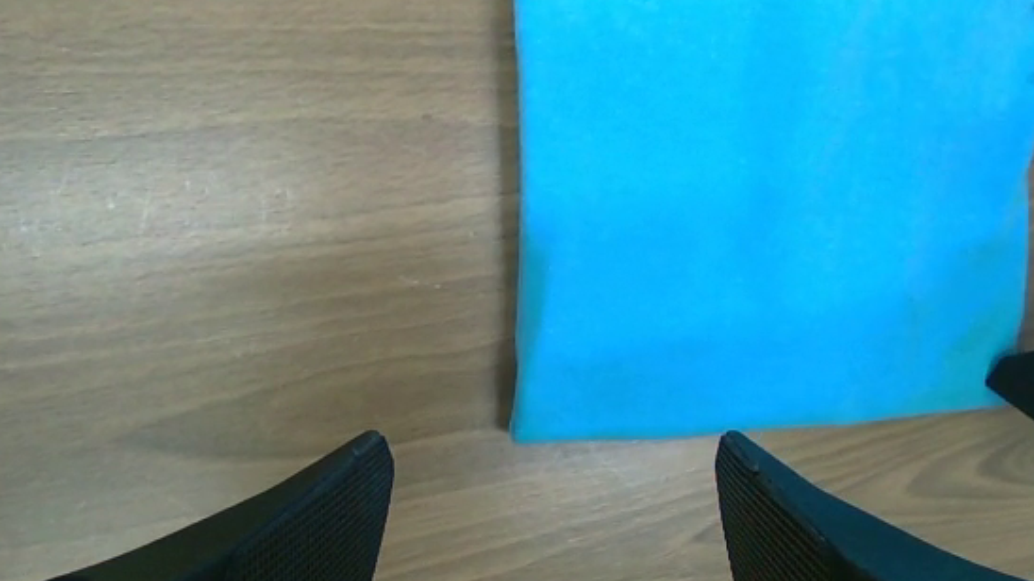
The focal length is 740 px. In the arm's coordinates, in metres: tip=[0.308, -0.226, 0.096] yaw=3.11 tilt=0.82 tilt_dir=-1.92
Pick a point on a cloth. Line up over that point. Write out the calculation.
Cloth: pixel (783, 93)
Going straight down, the gripper lands at: (476, 392)
Error right in the picture ≈ 0.096 m
Error up in the picture ≈ 0.091 m
Picture right, in the arm's axes = (cos(yaw), sin(yaw)) = (cos(3.11), sin(3.11)) = (-1.000, 0.032)
Picture up, in the arm's axes = (-sin(yaw), cos(yaw)) = (-0.032, -1.000)
Move = error right · picture right + error up · picture up = 0.096 · (-1.000, 0.032) + 0.091 · (-0.032, -1.000) = (-0.099, -0.088) m
New position = tip + move = (0.308, -0.226) + (-0.099, -0.088) = (0.209, -0.314) m
Distance to move = √((-0.099)² + (-0.088)²) = 0.132 m
Lined up before the move (within 0.02 m)? 0.132 ≥ 0.02, so no
